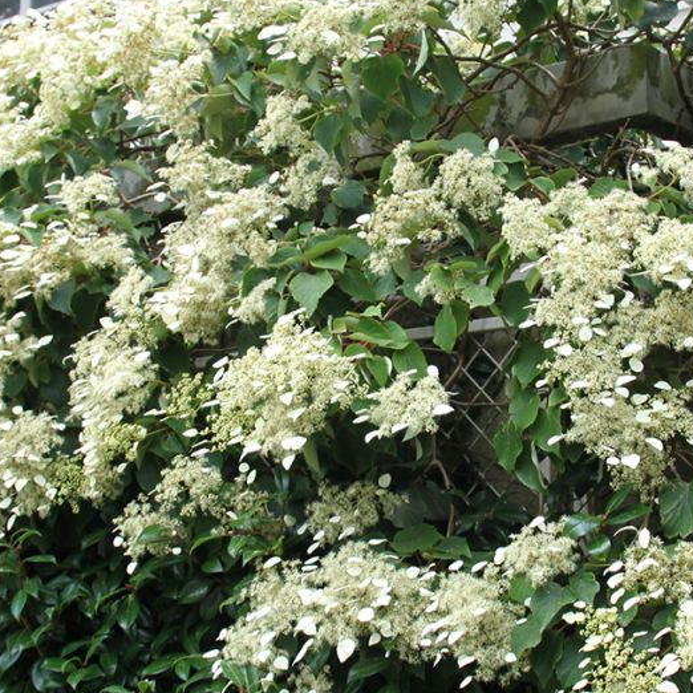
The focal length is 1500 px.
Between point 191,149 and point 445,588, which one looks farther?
point 191,149

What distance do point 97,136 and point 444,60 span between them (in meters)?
1.42

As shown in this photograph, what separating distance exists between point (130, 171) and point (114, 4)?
0.67 meters

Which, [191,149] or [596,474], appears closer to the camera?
[596,474]

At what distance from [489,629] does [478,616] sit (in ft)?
0.18

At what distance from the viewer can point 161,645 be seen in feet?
14.3

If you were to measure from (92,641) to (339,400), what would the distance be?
4.52 feet

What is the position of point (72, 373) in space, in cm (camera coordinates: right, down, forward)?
(-84, 8, 461)

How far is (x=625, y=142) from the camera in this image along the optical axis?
4225 millimetres

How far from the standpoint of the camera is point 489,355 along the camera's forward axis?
4.18 metres

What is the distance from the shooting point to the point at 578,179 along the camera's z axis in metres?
3.90

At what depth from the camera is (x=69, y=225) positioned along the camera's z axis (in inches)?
185

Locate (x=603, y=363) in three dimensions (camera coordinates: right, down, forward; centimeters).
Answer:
(59, 4, 344)

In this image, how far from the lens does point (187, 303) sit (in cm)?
421

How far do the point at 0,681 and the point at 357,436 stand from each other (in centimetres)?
159

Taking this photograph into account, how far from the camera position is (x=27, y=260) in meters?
4.61

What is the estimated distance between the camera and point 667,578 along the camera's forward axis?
10.6 feet

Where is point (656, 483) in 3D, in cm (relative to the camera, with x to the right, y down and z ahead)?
(73, 32, 347)

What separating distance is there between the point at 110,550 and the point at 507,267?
1.65 meters

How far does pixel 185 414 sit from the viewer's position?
13.6ft

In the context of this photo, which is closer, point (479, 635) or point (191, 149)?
point (479, 635)
